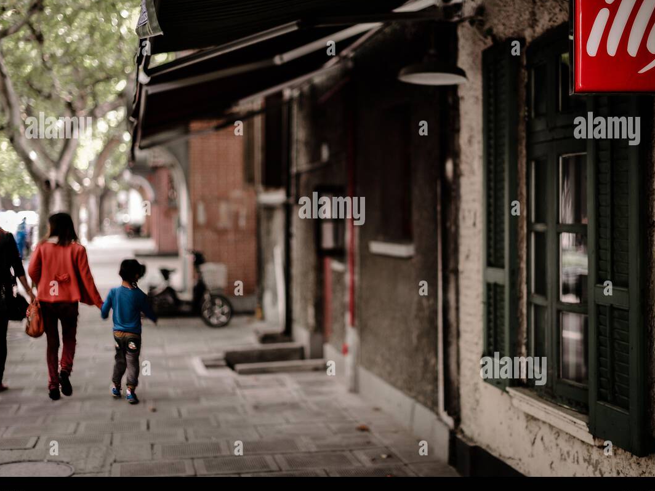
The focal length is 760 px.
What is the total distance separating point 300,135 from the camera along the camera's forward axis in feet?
44.7

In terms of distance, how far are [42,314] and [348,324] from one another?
354 inches

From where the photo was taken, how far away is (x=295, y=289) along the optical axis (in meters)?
14.0

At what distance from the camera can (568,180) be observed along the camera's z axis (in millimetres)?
8010

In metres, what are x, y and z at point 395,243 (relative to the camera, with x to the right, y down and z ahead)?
(0.78, -0.02, 8.71)

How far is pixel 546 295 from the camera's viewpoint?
5706mm

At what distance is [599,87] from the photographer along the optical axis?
3629 mm

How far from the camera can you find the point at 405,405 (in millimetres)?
8515

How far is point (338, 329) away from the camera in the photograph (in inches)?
455

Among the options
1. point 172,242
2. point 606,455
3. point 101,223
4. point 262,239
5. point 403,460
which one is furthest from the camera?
point 172,242

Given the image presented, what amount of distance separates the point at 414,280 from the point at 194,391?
277 centimetres

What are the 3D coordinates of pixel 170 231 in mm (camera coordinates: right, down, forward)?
(-8713, -802, 41919)

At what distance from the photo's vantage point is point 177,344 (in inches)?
335

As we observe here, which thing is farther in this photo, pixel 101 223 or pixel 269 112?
pixel 269 112

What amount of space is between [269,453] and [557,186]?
3710 mm

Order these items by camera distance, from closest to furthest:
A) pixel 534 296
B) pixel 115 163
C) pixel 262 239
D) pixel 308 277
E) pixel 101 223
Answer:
pixel 101 223
pixel 534 296
pixel 308 277
pixel 262 239
pixel 115 163

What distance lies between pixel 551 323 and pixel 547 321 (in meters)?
0.05

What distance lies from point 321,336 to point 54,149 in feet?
32.7

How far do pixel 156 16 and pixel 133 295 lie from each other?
54.4 inches

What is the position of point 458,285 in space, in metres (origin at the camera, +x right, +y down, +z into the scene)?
(1.24, 0.37, 7.10)

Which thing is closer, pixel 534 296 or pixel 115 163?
pixel 534 296

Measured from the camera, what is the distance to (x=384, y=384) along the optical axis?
9.30 meters

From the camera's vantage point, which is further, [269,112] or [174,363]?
[269,112]
